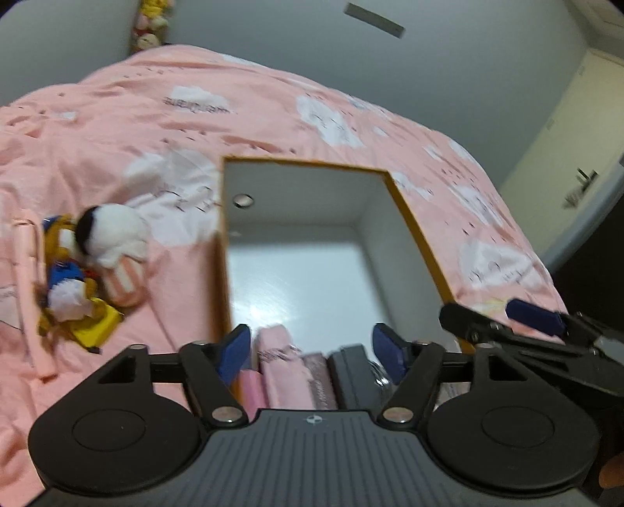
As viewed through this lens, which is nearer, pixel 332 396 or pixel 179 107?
pixel 332 396

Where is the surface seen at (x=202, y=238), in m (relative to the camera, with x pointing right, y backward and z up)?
(-0.140, -0.351, 0.029)

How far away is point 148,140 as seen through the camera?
365 mm

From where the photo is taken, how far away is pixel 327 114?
0.78m

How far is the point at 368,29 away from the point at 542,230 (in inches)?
75.86

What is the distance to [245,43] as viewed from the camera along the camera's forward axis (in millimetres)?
1568

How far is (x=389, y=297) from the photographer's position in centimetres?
38.1

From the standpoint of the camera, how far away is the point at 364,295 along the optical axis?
1.266 feet

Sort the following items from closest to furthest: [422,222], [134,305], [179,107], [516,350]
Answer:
[516,350] → [134,305] → [422,222] → [179,107]

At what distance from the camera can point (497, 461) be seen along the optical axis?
0.126 feet

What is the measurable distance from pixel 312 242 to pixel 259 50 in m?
1.90

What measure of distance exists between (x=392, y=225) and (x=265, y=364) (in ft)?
0.78

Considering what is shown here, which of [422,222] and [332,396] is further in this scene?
[422,222]

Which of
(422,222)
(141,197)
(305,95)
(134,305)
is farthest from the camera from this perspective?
(305,95)

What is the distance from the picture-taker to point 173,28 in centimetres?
141.4

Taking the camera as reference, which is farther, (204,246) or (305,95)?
(305,95)

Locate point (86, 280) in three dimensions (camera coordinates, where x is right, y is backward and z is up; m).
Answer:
(-0.216, -0.216, -0.018)

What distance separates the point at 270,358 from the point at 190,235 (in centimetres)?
20.6

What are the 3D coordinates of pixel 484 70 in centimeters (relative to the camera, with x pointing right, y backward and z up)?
(130.3, -156.7, 145.3)

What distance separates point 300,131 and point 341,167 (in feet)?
1.15

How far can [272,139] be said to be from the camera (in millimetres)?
560

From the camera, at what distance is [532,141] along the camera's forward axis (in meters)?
1.89

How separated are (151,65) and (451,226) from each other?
1029 millimetres
